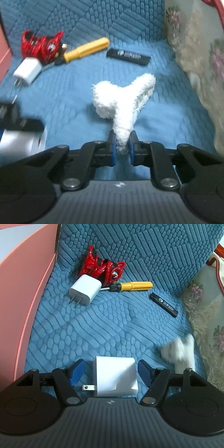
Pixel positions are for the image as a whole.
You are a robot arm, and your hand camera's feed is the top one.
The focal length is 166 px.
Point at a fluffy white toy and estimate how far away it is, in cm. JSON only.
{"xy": [123, 101], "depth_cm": 15.3}
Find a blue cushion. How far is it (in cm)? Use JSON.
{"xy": [78, 95], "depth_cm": 24.4}
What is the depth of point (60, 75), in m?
0.28
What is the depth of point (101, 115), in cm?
19.2
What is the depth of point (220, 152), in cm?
15.7
